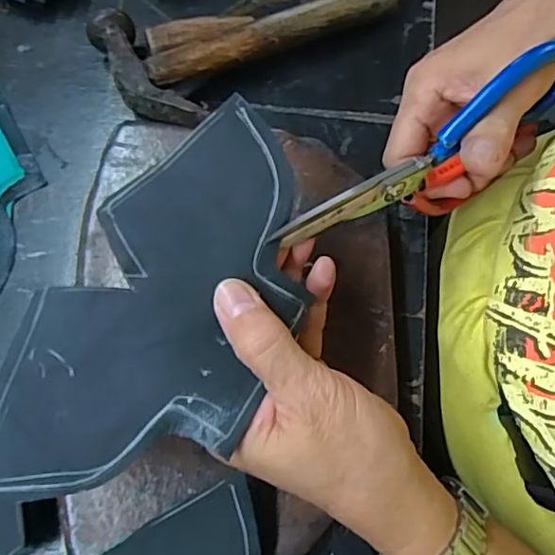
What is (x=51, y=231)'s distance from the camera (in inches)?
13.53

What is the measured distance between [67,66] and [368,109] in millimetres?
199

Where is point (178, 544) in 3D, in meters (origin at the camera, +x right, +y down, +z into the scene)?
(-0.046, 0.126, 0.259)

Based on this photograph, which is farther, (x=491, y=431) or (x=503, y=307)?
(x=491, y=431)

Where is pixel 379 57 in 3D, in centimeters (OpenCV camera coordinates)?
(6.8, -14.5, 37.0)

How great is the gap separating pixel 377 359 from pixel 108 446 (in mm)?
143

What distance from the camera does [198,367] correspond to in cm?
22.2

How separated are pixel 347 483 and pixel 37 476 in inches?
4.62

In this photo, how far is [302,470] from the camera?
0.208m

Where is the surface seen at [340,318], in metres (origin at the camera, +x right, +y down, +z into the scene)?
(0.035, 0.023, 0.300)

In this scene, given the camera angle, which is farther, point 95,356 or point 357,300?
point 357,300

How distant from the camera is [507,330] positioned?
0.868 ft

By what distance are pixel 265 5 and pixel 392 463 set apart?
31.5 cm

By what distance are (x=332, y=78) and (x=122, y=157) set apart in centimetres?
14.3

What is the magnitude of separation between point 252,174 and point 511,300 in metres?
0.141

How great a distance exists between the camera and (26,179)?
0.352 m

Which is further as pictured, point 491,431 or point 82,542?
point 491,431

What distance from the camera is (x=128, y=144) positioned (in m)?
0.336

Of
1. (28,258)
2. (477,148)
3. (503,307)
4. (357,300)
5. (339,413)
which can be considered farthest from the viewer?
(28,258)

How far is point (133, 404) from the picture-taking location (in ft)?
0.713

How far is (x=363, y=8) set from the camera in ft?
1.165

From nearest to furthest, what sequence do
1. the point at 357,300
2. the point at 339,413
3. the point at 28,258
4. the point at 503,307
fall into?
the point at 339,413, the point at 503,307, the point at 357,300, the point at 28,258

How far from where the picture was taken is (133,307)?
0.224m
